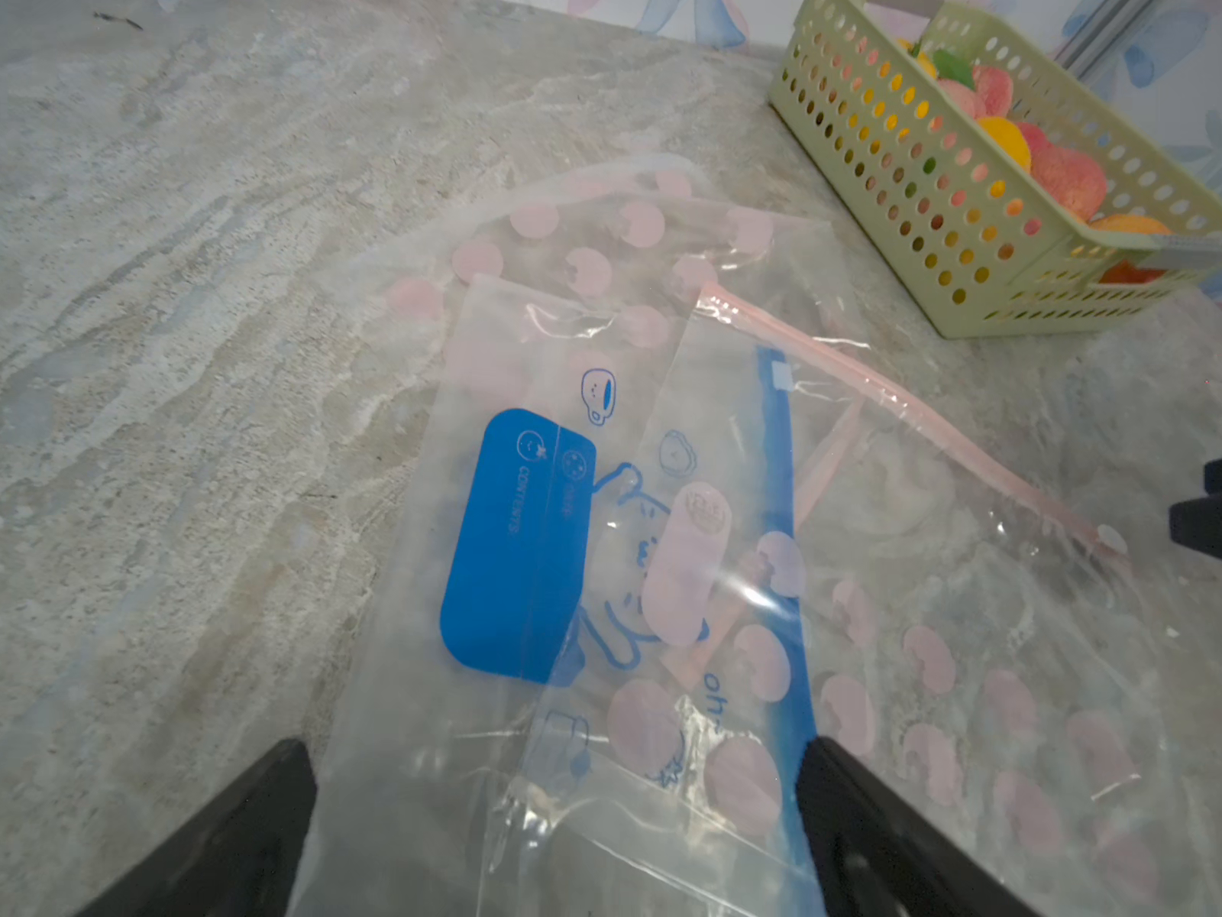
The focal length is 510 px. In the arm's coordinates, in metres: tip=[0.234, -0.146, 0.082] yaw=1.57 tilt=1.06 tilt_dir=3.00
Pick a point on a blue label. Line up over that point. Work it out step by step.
Blue label: pixel (518, 548)
Spot straight below the gripper: (501, 782)
Offset right in the picture ≈ 0.000 m
Offset up in the picture ≈ 0.065 m
Picture right, in the arm's axes = (cos(yaw), sin(yaw)) = (cos(1.57), sin(1.57)) = (0.001, 1.000)
Picture up, in the arm's axes = (-sin(yaw), cos(yaw)) = (-1.000, 0.001)
Move = offset right × picture right + offset up × picture up = 0.000 × (0.001, 1.000) + 0.065 × (-1.000, 0.001) = (-0.065, 0.000) m
New position = tip + move = (0.234, -0.146) + (-0.065, 0.000) = (0.169, -0.146) m
Distance to move = √((-0.065)² + 0.000²) = 0.065 m
Lined up already (within 0.02 m)? 0.065 ≥ 0.02, so no
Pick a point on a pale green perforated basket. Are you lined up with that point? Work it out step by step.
Pale green perforated basket: pixel (892, 166)
Spot straight below the gripper: (501, 782)
Offset right in the picture ≈ 0.239 m
Offset up in the picture ≈ 0.339 m
Picture right, in the arm's axes = (cos(yaw), sin(yaw)) = (cos(1.57), sin(1.57)) = (0.001, 1.000)
Picture up, in the arm's axes = (-sin(yaw), cos(yaw)) = (-1.000, 0.001)
Move = offset right × picture right + offset up × picture up = 0.239 × (0.001, 1.000) + 0.339 × (-1.000, 0.001) = (-0.339, 0.239) m
New position = tip + move = (0.234, -0.146) + (-0.339, 0.239) = (-0.105, 0.093) m
Distance to move = √((-0.339)² + 0.239²) = 0.415 m
Lined up (within 0.02 m)? 0.415 ≥ 0.02, so no
